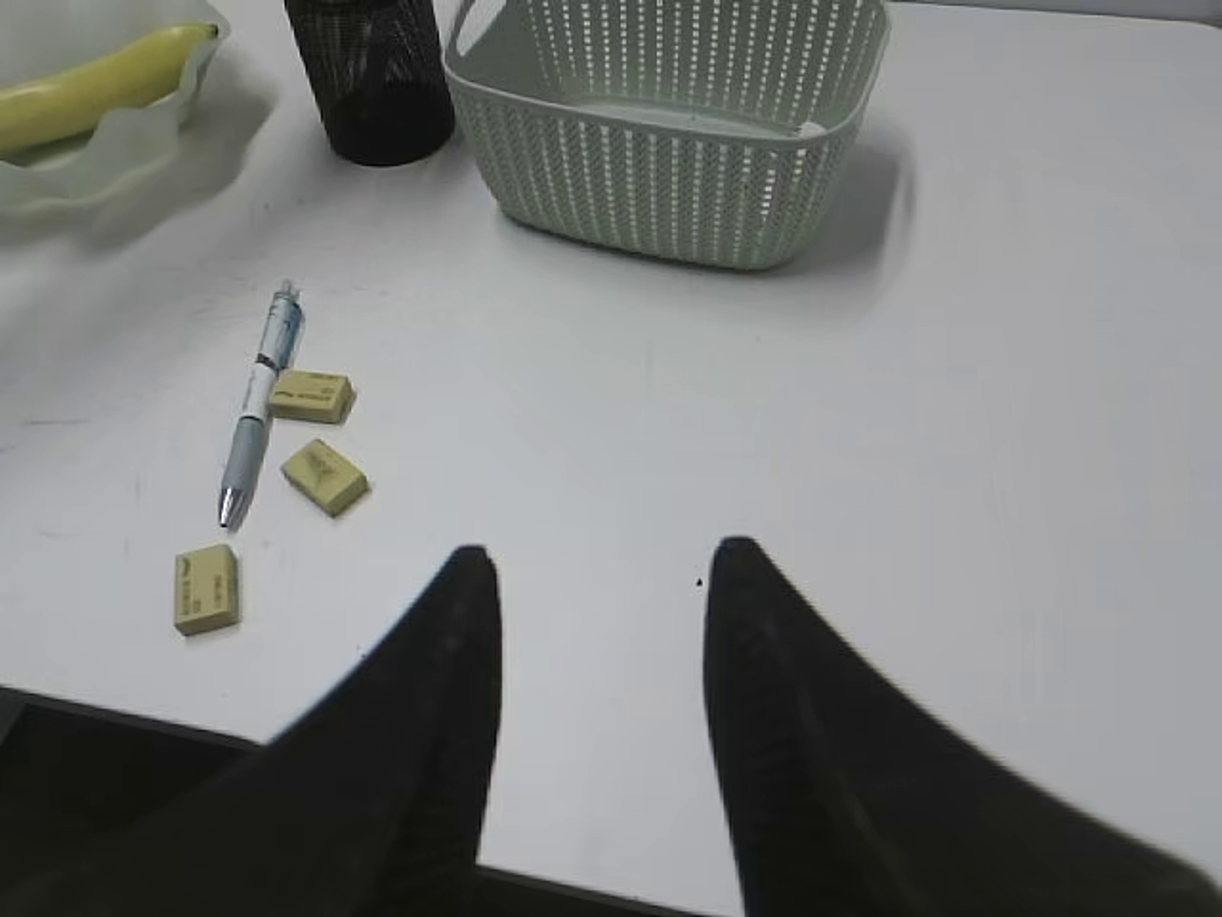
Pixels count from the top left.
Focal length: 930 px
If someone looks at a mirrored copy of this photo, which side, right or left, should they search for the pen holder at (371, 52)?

right

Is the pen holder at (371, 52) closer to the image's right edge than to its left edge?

no

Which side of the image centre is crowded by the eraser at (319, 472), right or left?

left

